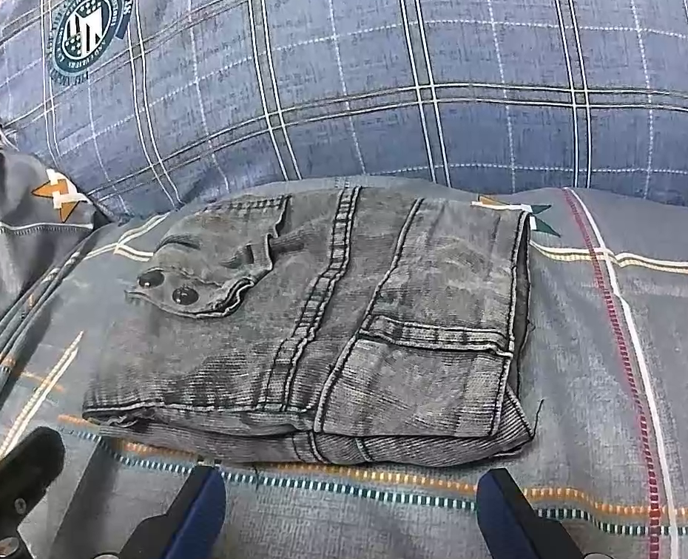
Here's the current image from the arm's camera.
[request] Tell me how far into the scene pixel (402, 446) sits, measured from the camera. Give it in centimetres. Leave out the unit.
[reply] 17.2
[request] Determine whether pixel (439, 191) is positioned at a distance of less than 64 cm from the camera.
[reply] Yes
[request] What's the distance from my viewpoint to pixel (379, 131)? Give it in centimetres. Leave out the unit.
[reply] 45.8
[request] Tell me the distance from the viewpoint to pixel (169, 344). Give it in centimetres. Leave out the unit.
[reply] 20.5
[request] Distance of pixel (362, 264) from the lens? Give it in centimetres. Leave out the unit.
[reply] 23.4
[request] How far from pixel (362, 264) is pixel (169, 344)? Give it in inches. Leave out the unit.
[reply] 4.1
